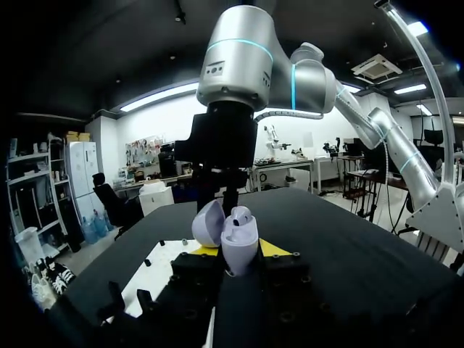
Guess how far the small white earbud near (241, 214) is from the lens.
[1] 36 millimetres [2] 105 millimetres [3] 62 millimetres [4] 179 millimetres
2
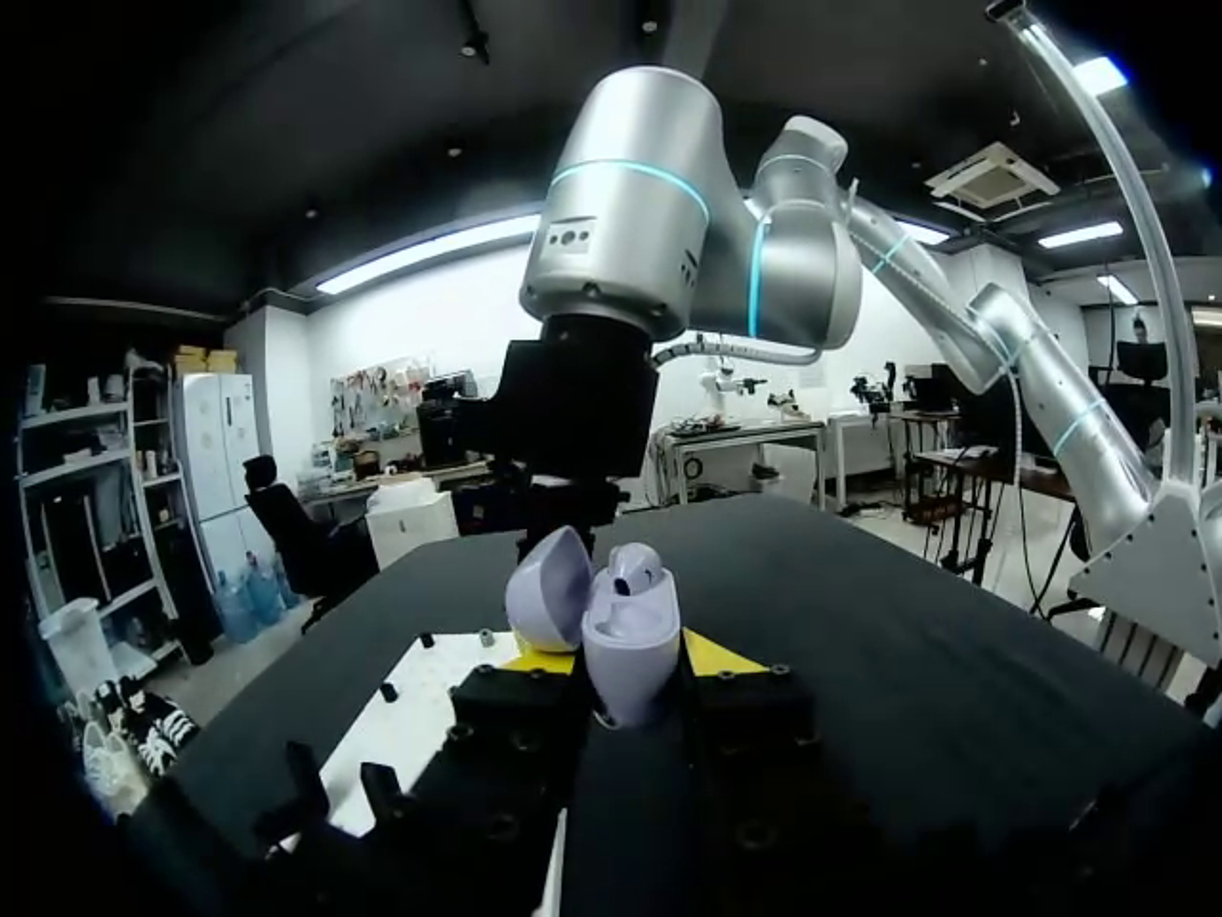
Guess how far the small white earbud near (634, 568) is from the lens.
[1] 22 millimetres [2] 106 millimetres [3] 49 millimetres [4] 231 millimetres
2
